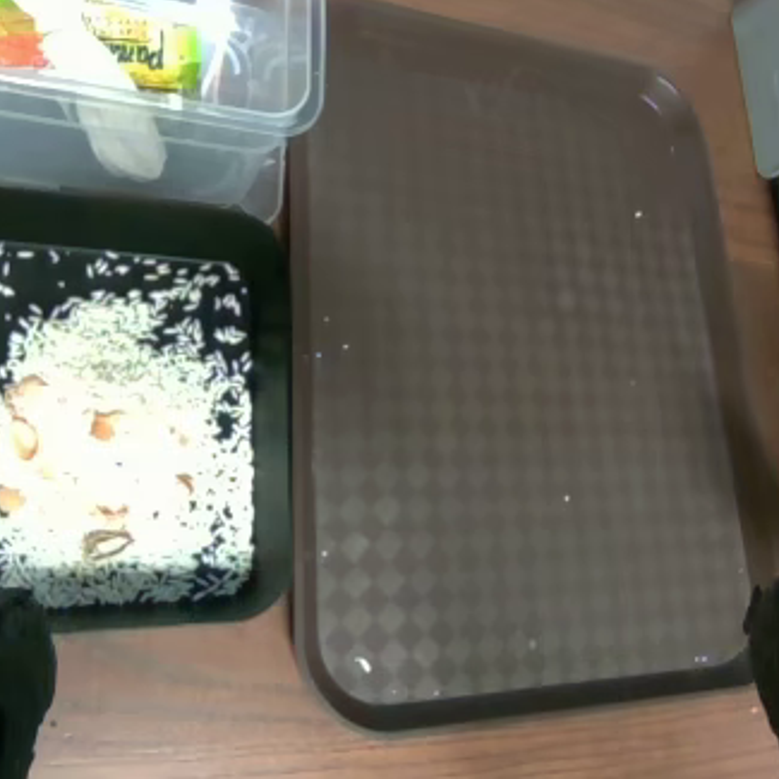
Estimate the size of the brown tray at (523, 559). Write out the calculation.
True size ≈ 40.6 cm
Edge pixels: (524, 39), (532, 710)
Apparent size = sqrt((532 - 524)^2 + (710 - 39)^2) = 671 px
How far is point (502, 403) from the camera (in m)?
0.438
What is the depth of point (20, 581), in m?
0.326
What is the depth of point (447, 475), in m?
0.414
